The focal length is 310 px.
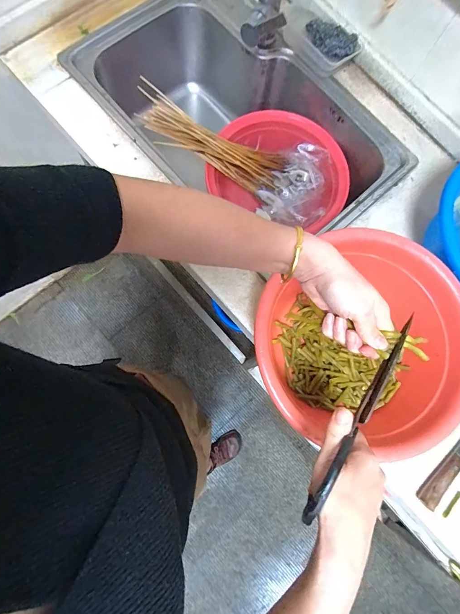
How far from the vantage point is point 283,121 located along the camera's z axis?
0.75 m

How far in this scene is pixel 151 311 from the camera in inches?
53.62

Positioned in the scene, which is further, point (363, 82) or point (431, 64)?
point (363, 82)

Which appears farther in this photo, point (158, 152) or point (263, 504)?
point (263, 504)

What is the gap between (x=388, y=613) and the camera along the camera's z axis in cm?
113.2

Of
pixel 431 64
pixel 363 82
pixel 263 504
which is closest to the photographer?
pixel 431 64

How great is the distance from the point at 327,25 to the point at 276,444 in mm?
1316

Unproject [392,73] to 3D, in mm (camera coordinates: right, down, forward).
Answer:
(334, -478, 675)

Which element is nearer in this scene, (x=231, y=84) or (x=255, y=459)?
(x=231, y=84)

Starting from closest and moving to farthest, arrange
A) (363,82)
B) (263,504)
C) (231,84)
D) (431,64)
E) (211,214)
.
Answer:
1. (211,214)
2. (431,64)
3. (363,82)
4. (231,84)
5. (263,504)

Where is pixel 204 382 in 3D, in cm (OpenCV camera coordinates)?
(-11.3, 32.9, 132.7)

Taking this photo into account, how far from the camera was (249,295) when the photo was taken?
580mm

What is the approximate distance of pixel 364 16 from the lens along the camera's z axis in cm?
67.1

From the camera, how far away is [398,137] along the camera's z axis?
0.70 metres

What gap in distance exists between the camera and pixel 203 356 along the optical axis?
134.4 cm

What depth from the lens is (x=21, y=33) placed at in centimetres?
65.1

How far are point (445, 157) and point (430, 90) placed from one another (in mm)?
132

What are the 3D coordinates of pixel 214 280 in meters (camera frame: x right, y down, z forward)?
(-0.028, -0.045, 0.580)

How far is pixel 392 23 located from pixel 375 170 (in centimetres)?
26.0

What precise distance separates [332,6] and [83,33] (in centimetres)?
52.4

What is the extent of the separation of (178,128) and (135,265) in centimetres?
79.1

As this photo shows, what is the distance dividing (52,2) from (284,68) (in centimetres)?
48.3

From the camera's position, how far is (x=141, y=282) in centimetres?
138.2
